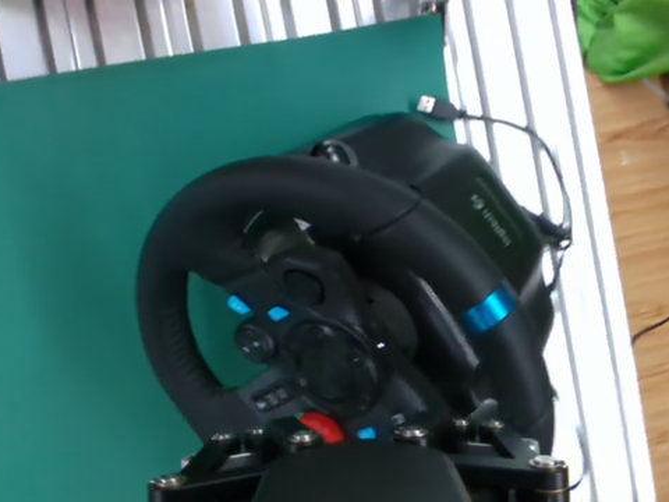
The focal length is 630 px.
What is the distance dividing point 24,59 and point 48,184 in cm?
10.5

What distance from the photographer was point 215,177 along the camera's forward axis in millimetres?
338

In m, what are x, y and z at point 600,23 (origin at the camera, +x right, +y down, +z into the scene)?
(0.617, -0.529, 1.448)

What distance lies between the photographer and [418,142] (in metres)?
0.482

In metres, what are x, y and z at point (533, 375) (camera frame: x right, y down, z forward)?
(0.095, 0.060, 0.296)

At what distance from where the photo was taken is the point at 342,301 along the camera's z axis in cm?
36.1

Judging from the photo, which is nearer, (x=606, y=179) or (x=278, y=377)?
(x=278, y=377)

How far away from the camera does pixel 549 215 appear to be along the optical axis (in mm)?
575

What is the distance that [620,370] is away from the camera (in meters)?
0.581

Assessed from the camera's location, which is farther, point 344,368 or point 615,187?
point 615,187

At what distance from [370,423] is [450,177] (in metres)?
0.191

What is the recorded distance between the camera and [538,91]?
1.886 feet

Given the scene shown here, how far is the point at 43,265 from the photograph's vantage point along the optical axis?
1.737 ft

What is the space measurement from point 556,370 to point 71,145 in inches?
18.42

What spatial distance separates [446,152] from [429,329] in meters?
0.150

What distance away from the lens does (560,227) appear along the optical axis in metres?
0.560

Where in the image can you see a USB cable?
[438, 108]

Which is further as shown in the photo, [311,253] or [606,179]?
[606,179]
